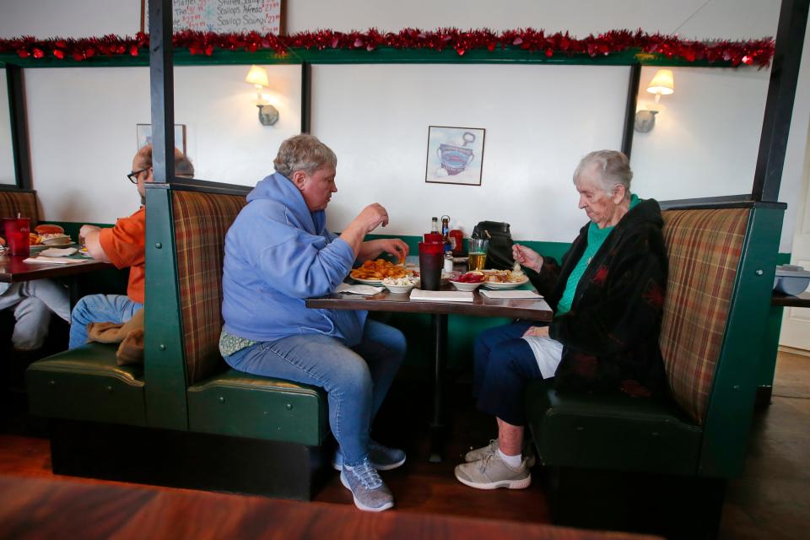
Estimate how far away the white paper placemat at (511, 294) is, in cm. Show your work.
Edges: (481, 294), (539, 294)
Physical size ≈ 21.7 cm
Apparent size = 539 − 481 = 58 px
Focal length ≈ 440 px
Depth = focal length × physical size / apparent size = 440 × 21.7 / 58 = 164.6 cm
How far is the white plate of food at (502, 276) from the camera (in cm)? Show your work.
Edges: (483, 284), (526, 276)
Physical size ≈ 18.8 cm
Apparent size = √((526 − 483)² + (284 − 276)²) = 44 px
Depth = focal length × physical size / apparent size = 440 × 18.8 / 44 = 188.0 cm
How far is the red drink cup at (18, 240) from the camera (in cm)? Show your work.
Edges: (17, 217), (17, 256)
Physical size ≈ 19.2 cm
Apparent size = 256 − 217 = 39 px
Depth = focal length × physical size / apparent size = 440 × 19.2 / 39 = 216.6 cm
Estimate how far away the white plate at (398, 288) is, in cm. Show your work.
Edges: (385, 288), (414, 288)
Physical size ≈ 10.3 cm
Apparent size = 414 − 385 = 29 px
Depth = focal length × physical size / apparent size = 440 × 10.3 / 29 = 156.3 cm
